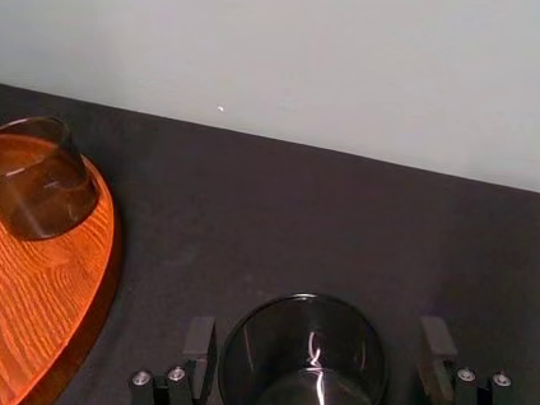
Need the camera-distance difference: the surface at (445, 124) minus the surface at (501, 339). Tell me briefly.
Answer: Estimated 0.09 m.
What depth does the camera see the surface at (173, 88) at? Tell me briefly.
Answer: 0.45 m, roughly.
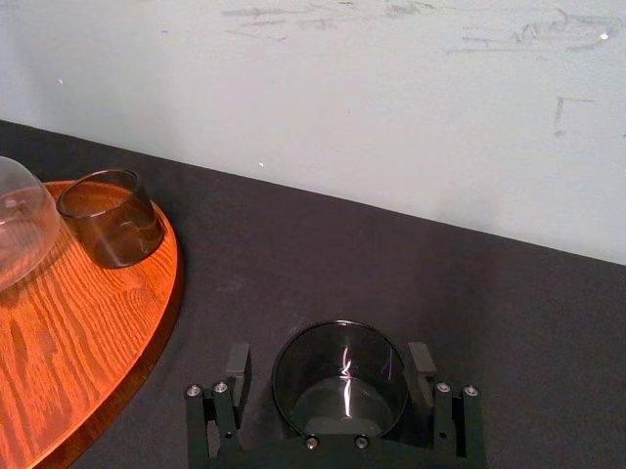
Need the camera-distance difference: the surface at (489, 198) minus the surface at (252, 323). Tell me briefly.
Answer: Estimated 0.05 m.
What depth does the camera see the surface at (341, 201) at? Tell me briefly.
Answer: 0.38 m, roughly.
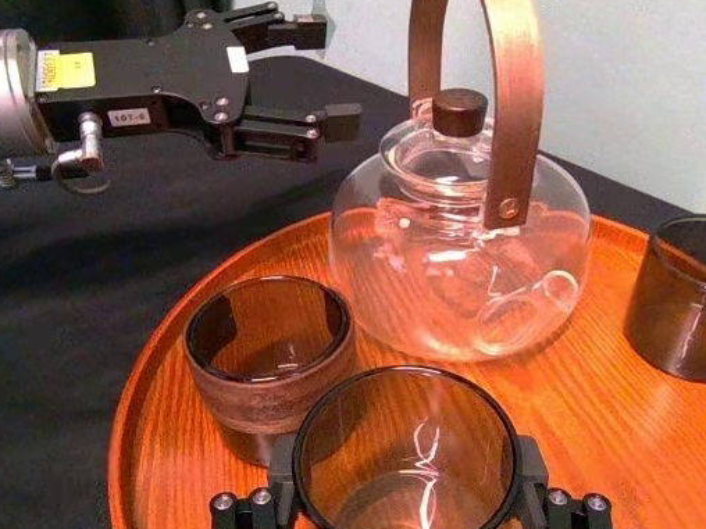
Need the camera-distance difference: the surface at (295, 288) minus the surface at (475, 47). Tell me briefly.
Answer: Estimated -0.26 m.
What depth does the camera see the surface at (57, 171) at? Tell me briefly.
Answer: 0.26 m, roughly.
